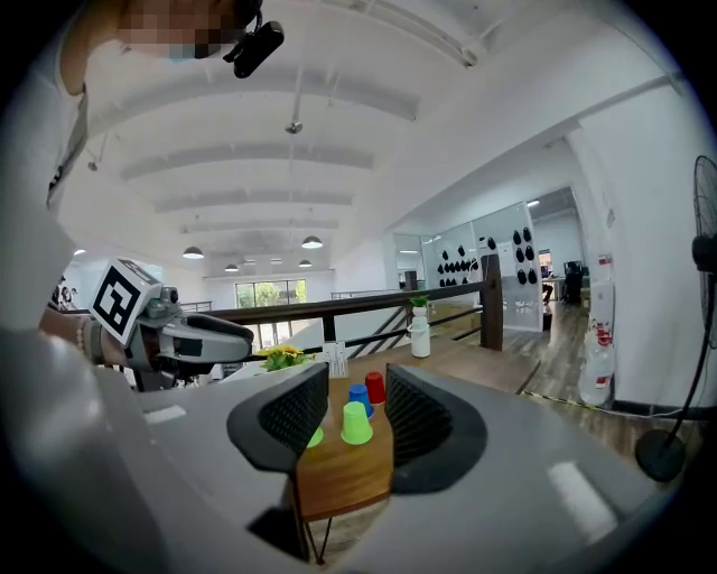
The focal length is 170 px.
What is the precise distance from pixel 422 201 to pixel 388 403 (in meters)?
2.571

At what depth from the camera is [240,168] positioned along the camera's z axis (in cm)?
260.3

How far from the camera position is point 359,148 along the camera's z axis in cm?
271.4

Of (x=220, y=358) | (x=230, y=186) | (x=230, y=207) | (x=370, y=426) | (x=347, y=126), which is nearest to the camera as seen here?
(x=220, y=358)

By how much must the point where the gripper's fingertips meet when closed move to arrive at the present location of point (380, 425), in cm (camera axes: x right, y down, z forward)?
(6.8, 30.3, 23.5)

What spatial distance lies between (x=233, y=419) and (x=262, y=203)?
459.3cm

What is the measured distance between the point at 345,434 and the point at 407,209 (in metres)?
2.797

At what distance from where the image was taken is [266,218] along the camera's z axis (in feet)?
13.452

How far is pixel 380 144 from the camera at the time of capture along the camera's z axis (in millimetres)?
2608

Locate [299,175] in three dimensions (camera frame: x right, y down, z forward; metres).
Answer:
(-1.195, -2.267, 3.169)

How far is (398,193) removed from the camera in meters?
2.652

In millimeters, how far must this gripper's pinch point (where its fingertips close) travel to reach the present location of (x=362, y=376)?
588

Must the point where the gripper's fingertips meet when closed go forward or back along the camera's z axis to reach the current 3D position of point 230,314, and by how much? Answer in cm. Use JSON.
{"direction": "forward", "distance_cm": 54.5}

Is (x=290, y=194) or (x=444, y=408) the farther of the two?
(x=290, y=194)

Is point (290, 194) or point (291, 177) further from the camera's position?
point (290, 194)

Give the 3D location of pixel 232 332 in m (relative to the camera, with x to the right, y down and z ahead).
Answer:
(-0.180, 0.074, 0.210)

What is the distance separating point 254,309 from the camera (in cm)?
69.9

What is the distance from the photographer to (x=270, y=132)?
208.0cm

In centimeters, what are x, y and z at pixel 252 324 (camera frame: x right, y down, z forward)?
(-47.3, 19.7, 69.5)

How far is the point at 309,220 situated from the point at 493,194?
447.7 centimetres

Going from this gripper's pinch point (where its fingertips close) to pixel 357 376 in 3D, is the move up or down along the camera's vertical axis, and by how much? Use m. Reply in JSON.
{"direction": "down", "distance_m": 0.314}

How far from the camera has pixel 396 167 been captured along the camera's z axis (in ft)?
8.542

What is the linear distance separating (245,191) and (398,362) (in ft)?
14.695

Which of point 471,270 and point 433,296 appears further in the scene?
point 471,270

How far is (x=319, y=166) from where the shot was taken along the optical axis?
3036mm

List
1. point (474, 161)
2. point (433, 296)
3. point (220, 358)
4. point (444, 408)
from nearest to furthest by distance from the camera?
1. point (444, 408)
2. point (220, 358)
3. point (433, 296)
4. point (474, 161)

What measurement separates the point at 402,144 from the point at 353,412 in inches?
132.60
